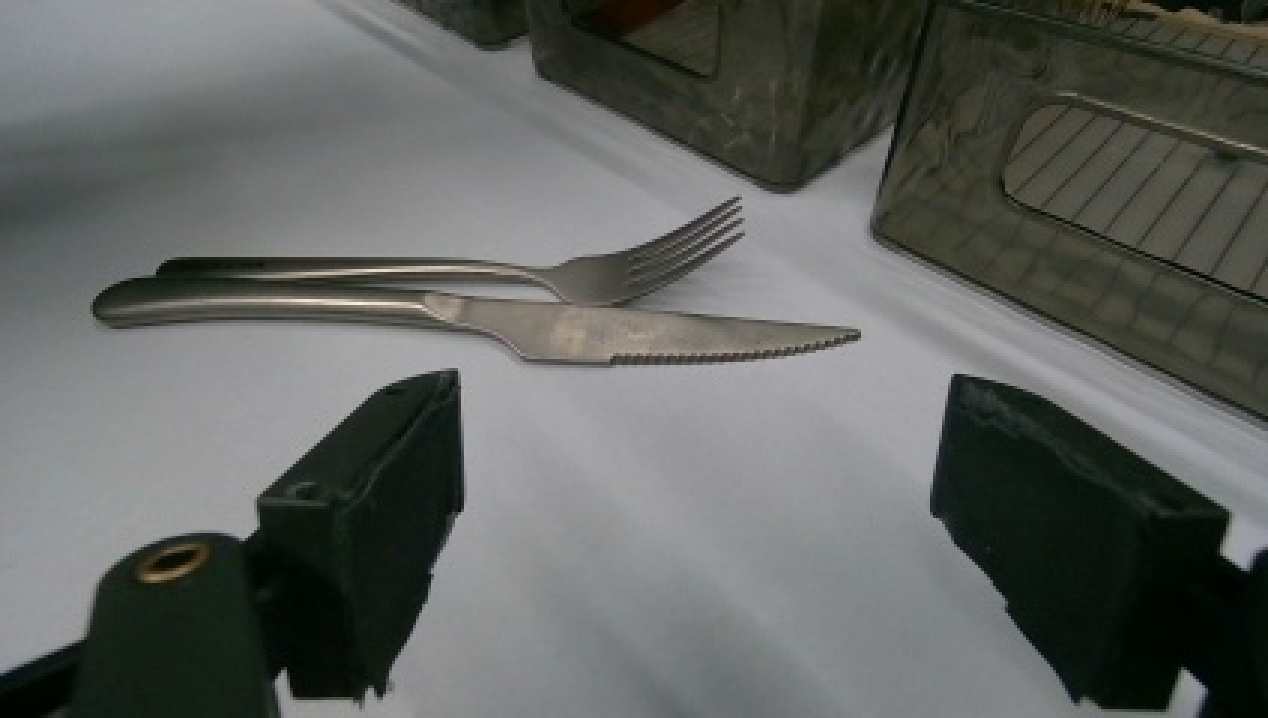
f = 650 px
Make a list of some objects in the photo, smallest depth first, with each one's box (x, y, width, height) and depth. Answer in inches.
- silver serrated knife: [93, 278, 768, 87], 7.6 in
- silver metal fork: [156, 197, 586, 108], 7.9 in
- gray transparent plastic bin: [526, 0, 398, 191], 8.2 in
- gray transparent plastic bin: [873, 0, 395, 416], 9.2 in

